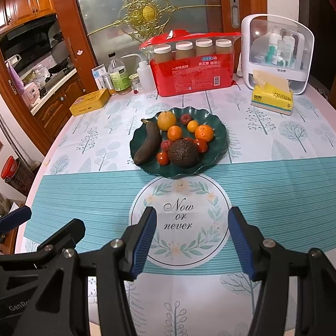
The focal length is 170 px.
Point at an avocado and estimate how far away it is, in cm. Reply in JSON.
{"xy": [182, 152], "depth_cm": 33.3}
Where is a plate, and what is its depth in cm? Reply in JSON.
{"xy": [218, 146], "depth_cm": 38.1}
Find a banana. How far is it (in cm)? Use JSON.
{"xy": [148, 146], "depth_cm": 38.8}
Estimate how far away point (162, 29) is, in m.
0.534
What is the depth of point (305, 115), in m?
0.456
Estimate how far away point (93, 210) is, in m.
0.336
